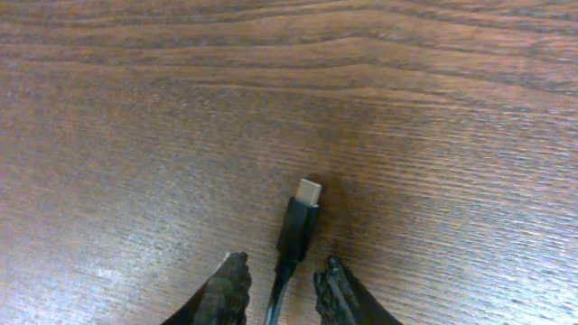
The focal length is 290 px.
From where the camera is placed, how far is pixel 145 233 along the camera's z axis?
4.95 inches

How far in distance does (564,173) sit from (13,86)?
0.741 feet

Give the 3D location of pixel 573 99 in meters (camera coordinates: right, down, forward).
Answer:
(0.075, -0.016, 0.076)

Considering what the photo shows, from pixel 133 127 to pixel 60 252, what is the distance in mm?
79

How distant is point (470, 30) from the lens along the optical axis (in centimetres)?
8.2

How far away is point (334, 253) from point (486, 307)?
0.153ft

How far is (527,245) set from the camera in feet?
0.27

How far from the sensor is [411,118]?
0.09 m

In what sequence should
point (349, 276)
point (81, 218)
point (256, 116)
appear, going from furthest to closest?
1. point (81, 218)
2. point (256, 116)
3. point (349, 276)

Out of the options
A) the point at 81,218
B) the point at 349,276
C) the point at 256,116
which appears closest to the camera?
the point at 349,276

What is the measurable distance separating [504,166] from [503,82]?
2.3 cm

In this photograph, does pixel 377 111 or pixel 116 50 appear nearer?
pixel 377 111

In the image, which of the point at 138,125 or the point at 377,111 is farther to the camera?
the point at 138,125

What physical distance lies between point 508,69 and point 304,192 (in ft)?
0.22

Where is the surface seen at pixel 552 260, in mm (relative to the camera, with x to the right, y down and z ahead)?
(73, 27, 80)

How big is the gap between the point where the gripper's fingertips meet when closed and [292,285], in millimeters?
15

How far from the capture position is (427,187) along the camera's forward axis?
0.09 m

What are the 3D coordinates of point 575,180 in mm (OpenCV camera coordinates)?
(77, 5, 77)

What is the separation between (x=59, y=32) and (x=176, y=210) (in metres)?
0.10

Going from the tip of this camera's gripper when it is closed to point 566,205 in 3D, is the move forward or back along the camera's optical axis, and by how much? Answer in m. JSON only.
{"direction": "back", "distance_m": 0.017}

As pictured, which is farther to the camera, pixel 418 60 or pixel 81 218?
pixel 81 218

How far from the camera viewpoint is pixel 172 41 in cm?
11.4

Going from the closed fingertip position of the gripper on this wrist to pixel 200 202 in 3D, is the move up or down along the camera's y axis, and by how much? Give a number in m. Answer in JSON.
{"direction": "up", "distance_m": 0.019}

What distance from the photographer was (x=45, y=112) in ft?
0.46

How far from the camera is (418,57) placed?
0.284 feet

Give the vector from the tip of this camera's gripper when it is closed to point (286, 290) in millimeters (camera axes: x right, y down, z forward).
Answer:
(0, 12, 12)

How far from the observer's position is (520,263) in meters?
0.08
